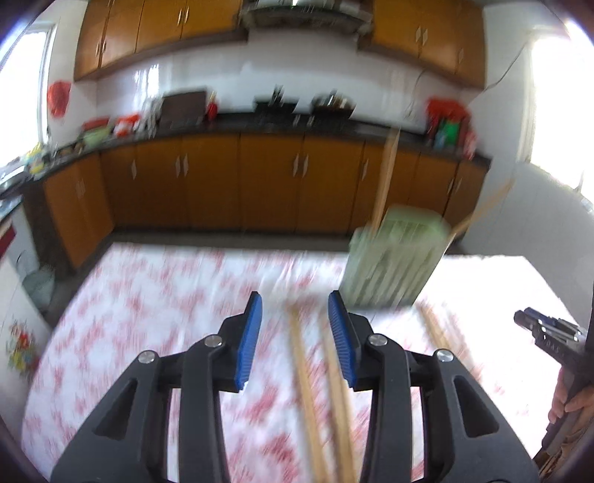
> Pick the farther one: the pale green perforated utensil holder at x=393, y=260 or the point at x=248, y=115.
point at x=248, y=115
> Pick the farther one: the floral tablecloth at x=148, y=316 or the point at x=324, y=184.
point at x=324, y=184
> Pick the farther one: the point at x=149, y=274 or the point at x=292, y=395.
point at x=149, y=274
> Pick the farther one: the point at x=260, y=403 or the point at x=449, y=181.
point at x=449, y=181
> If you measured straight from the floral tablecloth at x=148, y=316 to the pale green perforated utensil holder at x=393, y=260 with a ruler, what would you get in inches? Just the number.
13.9
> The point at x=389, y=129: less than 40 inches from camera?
no
